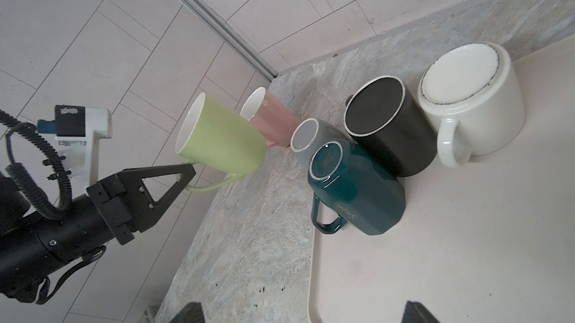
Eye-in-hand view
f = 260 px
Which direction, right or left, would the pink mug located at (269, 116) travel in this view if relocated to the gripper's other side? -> right
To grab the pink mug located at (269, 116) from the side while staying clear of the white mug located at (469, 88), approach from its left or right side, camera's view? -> left
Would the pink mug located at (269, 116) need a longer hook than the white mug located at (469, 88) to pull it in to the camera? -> yes
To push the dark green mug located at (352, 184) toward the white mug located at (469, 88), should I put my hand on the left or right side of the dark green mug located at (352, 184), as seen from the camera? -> left
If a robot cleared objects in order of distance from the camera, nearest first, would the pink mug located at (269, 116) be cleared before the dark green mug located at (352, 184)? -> no
